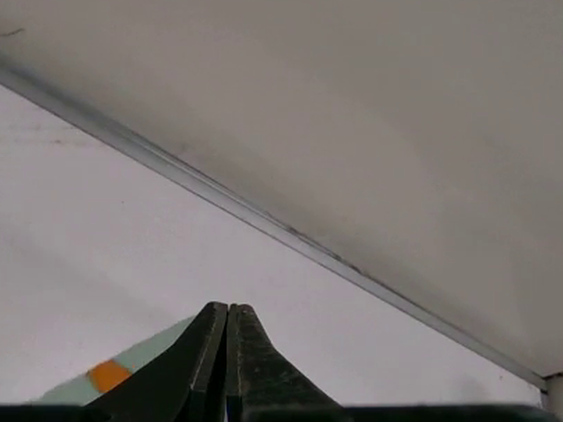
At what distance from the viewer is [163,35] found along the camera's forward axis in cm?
55.9

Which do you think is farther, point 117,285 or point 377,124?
point 377,124

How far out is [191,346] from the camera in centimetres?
10.4

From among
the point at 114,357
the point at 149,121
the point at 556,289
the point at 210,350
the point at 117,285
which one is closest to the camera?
the point at 210,350

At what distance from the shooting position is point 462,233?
2.381ft

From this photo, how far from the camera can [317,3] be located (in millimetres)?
510

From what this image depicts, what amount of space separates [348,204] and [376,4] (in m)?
0.274

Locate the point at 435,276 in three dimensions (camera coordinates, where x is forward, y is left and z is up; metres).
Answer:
(0.810, -0.226, -0.098)

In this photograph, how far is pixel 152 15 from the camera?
0.544 metres

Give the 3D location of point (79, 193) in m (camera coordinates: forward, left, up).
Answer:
(0.584, 0.220, 0.019)

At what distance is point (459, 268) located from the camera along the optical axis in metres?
0.786

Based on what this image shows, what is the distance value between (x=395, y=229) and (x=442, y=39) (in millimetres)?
286

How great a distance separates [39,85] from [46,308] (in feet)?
0.872

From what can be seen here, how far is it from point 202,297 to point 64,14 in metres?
0.334

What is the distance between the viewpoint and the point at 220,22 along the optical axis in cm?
53.9

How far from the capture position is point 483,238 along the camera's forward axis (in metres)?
0.727

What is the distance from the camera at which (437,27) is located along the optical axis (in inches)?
20.09

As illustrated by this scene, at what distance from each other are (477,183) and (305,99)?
0.752 feet

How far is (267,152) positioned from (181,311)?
0.217 metres

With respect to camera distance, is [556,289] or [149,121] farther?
[556,289]

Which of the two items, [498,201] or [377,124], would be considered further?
[498,201]

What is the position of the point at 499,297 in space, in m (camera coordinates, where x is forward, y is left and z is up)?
(0.829, -0.327, -0.132)

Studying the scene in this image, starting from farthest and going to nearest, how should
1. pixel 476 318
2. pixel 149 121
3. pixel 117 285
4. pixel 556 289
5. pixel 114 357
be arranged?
pixel 476 318
pixel 556 289
pixel 149 121
pixel 117 285
pixel 114 357
